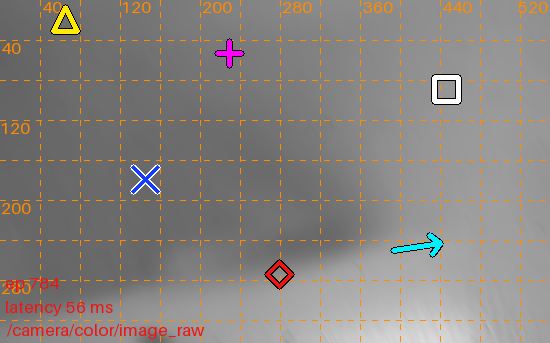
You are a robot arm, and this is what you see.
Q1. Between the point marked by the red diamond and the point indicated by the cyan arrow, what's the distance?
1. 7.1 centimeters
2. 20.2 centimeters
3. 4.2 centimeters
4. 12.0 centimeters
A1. 1.

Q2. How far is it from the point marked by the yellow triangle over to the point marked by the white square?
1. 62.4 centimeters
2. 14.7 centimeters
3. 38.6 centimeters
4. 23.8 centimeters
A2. 2.

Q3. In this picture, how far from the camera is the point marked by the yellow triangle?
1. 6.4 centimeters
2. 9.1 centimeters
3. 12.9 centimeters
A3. 3.

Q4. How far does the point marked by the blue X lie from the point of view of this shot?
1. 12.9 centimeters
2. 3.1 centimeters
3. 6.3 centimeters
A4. 1.

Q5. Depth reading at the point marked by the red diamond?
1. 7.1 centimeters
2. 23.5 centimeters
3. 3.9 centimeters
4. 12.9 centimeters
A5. 4.

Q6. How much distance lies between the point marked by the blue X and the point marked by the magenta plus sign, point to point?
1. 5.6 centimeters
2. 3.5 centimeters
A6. 1.

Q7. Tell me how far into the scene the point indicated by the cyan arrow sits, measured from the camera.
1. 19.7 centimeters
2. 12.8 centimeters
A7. 2.

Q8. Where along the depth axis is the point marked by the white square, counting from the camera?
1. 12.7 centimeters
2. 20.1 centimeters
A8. 1.

